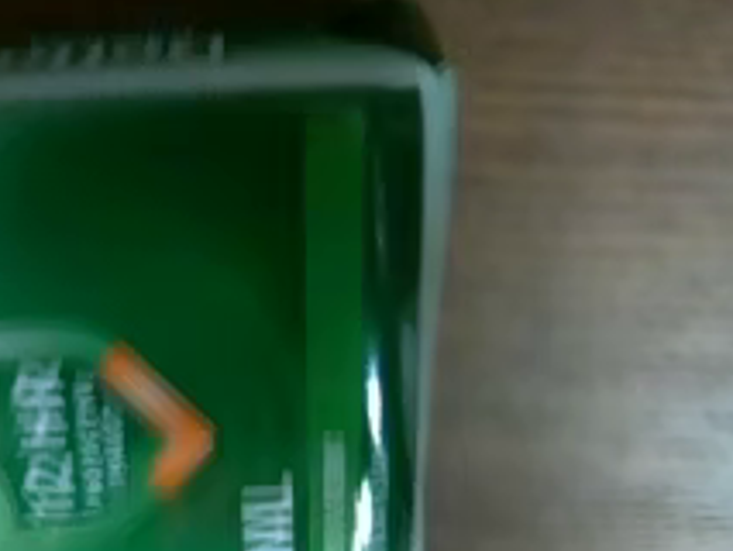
distance from camera to the surface at (29, 5)? ~0.10m
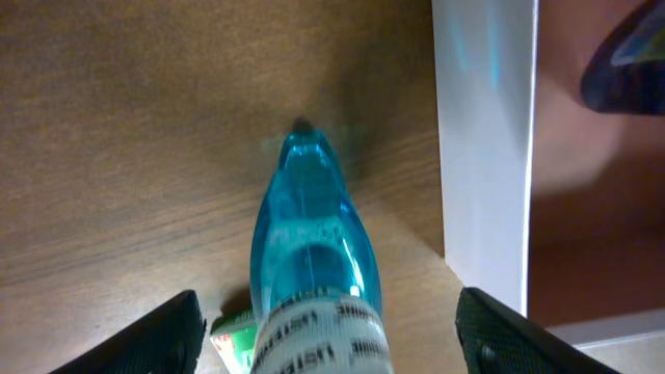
distance from camera to the surface at (222, 98)? ~0.20m
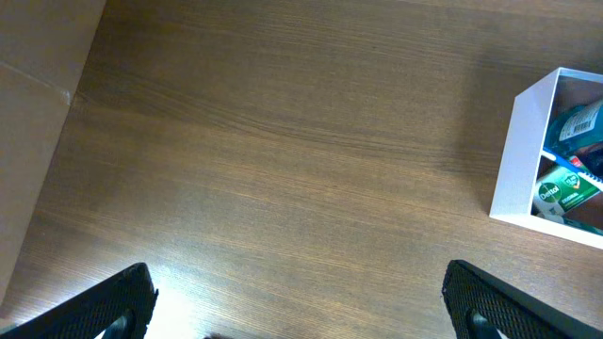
distance from camera to the surface at (397, 41)? ~0.50m
